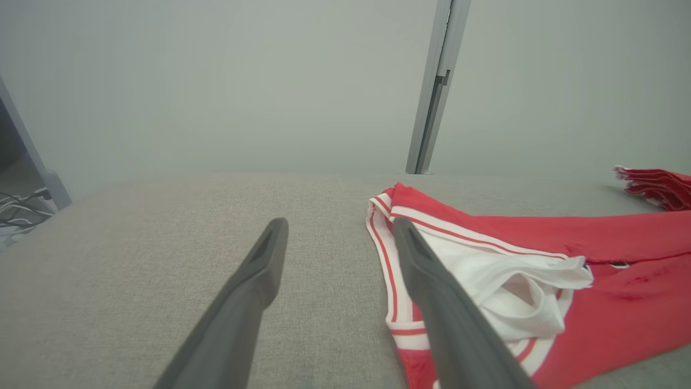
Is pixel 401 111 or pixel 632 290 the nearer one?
pixel 632 290

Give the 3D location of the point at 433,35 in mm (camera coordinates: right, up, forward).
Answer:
(191, 369, 566)

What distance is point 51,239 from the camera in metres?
0.253

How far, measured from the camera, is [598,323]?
18.2cm

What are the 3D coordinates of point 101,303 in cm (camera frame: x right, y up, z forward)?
(-18.3, -7.3, 19.1)

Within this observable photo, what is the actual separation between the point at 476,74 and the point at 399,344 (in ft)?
2.157

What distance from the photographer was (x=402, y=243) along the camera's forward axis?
0.092 meters

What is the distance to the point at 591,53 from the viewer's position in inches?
23.61

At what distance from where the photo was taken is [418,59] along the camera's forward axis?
585 millimetres

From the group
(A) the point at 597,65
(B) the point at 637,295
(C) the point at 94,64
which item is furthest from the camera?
(A) the point at 597,65

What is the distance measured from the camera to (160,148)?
618 mm

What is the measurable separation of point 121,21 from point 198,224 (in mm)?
504

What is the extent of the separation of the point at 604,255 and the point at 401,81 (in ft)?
1.659

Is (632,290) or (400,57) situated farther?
(400,57)

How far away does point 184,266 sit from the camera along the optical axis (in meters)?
0.225

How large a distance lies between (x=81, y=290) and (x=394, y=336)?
0.243m

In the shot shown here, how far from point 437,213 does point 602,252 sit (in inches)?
6.23

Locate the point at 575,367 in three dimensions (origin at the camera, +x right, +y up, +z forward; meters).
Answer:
(0.147, -0.103, 0.162)

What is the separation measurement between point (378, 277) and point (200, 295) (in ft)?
0.461

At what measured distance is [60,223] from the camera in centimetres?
27.5

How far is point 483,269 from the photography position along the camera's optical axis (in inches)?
7.43

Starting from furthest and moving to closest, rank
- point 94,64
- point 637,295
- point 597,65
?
point 597,65 > point 94,64 > point 637,295

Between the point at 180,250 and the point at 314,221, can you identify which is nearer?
the point at 180,250
